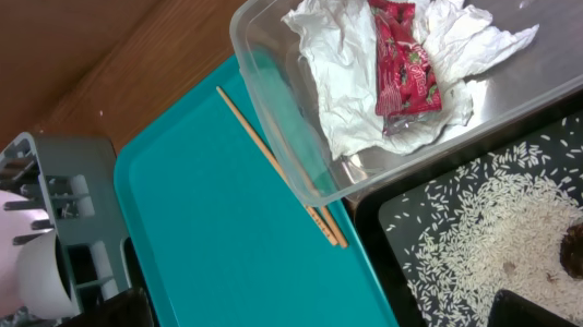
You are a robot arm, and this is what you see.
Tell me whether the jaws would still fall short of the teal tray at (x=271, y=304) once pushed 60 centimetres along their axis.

no

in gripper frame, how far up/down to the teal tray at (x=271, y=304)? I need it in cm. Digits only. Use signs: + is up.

-22.5

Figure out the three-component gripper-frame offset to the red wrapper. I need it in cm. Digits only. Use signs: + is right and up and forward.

[7.1, 2.2, 22.5]

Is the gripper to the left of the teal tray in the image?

no

